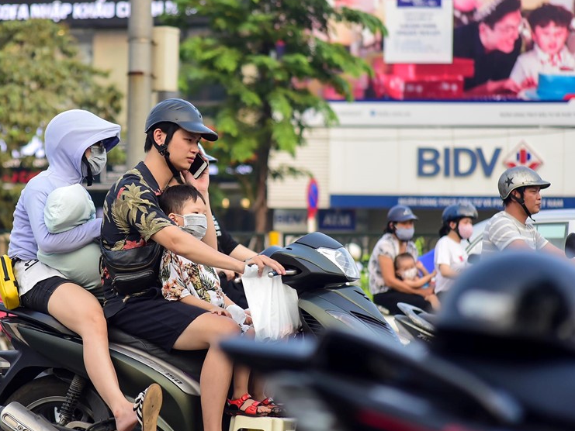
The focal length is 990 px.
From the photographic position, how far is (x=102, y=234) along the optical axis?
3.93 m

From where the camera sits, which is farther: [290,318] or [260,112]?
[260,112]

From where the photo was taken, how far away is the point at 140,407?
3.64 m

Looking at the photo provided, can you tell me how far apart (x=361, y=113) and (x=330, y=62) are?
959 cm

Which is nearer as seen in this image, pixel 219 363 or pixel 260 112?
pixel 219 363

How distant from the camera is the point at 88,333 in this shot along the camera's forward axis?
385 centimetres

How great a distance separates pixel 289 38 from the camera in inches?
831

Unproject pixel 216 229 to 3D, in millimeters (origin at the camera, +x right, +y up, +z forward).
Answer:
(-397, -76, 5541)

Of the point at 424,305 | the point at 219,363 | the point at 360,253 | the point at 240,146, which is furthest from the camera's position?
the point at 240,146

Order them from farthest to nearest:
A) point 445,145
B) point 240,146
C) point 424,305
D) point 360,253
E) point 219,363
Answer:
point 445,145
point 240,146
point 360,253
point 424,305
point 219,363

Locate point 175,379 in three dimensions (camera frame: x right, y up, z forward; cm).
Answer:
(-43, -63, 380)

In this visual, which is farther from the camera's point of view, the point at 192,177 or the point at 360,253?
the point at 360,253

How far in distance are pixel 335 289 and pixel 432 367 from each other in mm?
2589

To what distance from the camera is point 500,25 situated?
30.2 m

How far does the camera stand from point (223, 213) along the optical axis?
29.9m

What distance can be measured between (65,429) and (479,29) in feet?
91.8

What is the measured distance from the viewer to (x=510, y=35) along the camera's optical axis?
1191 inches

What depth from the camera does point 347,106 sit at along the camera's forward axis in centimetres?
3030

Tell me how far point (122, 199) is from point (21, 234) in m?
0.73

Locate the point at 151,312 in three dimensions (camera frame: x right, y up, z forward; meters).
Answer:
(-0.53, -0.38, 3.87)

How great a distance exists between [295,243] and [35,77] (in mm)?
20519

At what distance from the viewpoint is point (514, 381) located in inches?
51.9

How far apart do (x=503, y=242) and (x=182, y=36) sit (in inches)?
909
